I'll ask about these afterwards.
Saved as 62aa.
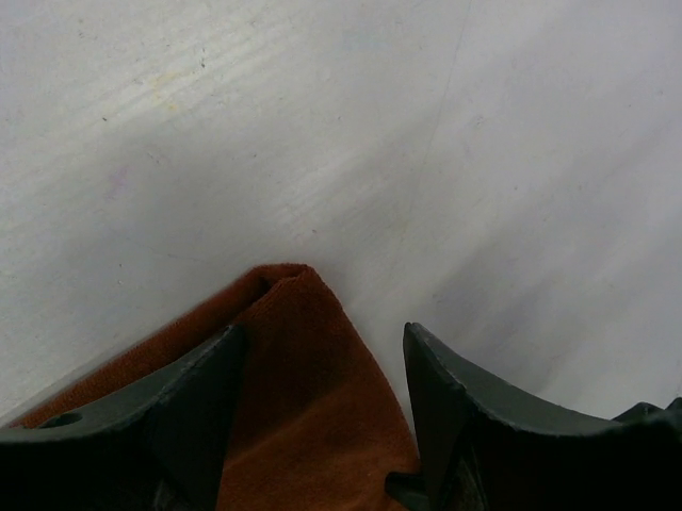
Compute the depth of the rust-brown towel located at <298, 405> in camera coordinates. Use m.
I'd estimate 0.17 meters.
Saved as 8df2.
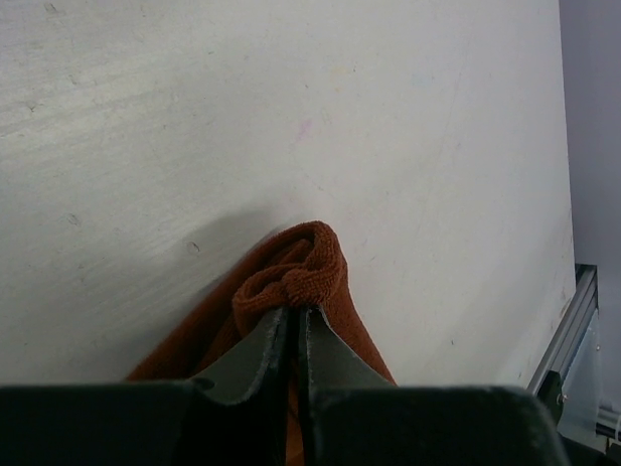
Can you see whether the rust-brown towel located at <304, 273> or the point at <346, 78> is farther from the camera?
The point at <346, 78>, by depth.
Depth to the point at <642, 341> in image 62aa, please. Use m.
That's 0.28 meters.
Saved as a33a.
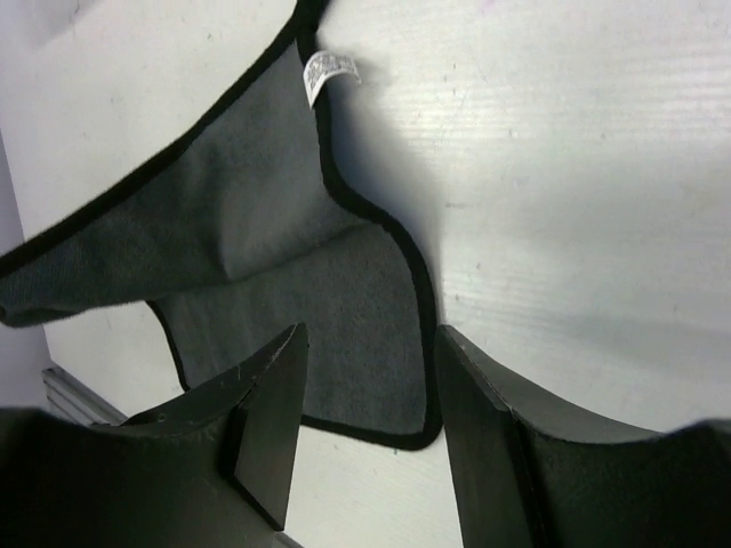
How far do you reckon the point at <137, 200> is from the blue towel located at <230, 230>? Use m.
My estimate is 0.06 meters.
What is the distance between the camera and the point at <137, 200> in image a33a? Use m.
The depth is 0.28 meters.
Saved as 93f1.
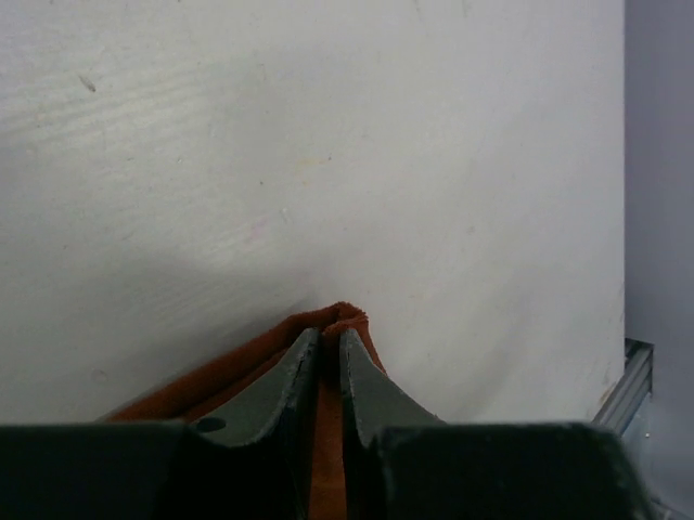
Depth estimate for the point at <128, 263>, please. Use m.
Depth: 0.14 meters.
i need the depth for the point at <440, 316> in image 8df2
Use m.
0.28 meters, roughly.
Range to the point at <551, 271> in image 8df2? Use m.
I'd estimate 0.44 meters.
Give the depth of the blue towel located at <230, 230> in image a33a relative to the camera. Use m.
Roughly 0.30 meters.
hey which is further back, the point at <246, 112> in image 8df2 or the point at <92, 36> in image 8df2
That would be the point at <246, 112> in image 8df2.
